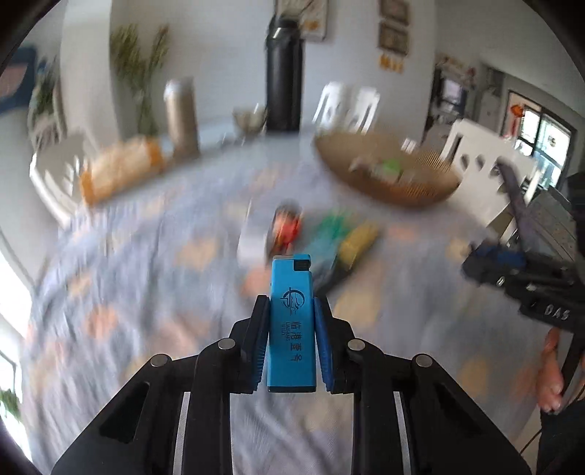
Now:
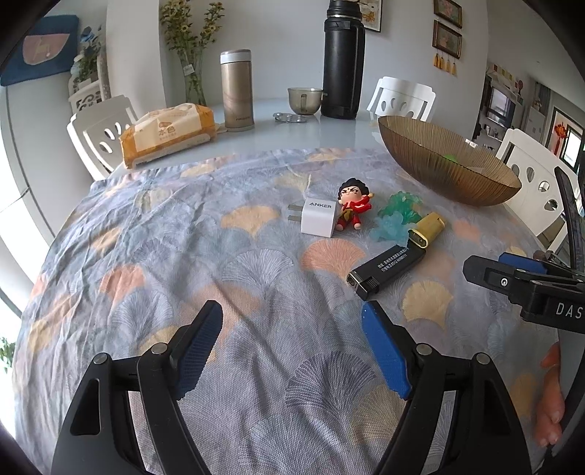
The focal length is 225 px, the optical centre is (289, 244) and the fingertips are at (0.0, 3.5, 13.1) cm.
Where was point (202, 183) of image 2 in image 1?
[156, 219]
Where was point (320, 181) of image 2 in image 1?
[260, 206]
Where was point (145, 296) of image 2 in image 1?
[121, 331]
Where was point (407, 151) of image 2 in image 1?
[342, 167]
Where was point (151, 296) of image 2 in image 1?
[126, 331]
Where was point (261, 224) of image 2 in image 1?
[208, 256]
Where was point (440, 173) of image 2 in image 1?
[375, 184]
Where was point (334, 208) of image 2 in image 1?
[268, 233]
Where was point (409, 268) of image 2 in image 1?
[339, 281]
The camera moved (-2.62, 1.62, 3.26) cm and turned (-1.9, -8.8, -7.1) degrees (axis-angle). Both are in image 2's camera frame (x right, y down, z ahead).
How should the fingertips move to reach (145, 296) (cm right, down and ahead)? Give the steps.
Same point in image 1: (121, 331)
Lens distortion: too large to triangulate
Estimated depth: about 14.9 cm
Right of the camera: about -11.4 cm
Down from the camera: about 4.1 cm
From the fingertips = (right, down, depth) - fingertips = (-11.4, 4.1, 14.9) - (0.0, 3.5, 13.1) = (-11.4, 0.6, 1.8) cm
Between the fingers? no
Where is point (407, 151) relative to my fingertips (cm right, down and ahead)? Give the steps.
Same point in image 1: (342, 167)
Lens distortion: too large to triangulate
Estimated depth: about 23.6 cm
Right of the camera: about 14.7 cm
Down from the camera: about -11.6 cm
From the fingertips = (right, down, depth) - fingertips = (14.7, -11.6, 23.6) - (0.0, 3.5, 13.1) = (14.7, -15.1, 10.5) cm
Between the fingers? no
